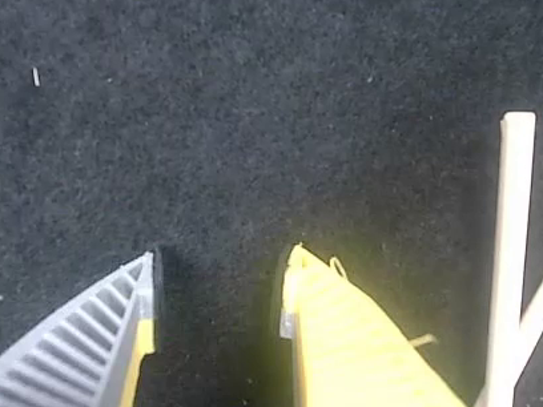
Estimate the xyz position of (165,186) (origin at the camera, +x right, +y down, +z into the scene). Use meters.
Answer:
(-0.024, -0.004, 0.137)

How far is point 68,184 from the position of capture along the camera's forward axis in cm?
13.4

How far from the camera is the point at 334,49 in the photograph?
0.453 feet

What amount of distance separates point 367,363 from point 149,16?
3.36 inches

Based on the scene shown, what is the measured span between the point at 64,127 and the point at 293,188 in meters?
0.05

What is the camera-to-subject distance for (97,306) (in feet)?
0.35

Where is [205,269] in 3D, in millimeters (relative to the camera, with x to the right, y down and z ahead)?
(-15, 15, 141)

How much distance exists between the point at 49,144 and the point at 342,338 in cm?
7.7

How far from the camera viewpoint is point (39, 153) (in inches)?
5.18

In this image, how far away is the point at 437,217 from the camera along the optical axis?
0.14m

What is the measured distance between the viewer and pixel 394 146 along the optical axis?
0.14 metres

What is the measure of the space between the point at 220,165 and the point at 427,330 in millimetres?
61

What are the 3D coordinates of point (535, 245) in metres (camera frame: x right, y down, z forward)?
(0.063, 0.010, 0.152)

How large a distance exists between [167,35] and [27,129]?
0.123 ft

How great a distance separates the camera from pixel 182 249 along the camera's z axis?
13.9cm

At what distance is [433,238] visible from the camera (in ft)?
0.47

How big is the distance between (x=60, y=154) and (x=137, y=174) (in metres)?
0.02

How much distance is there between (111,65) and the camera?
13.1cm
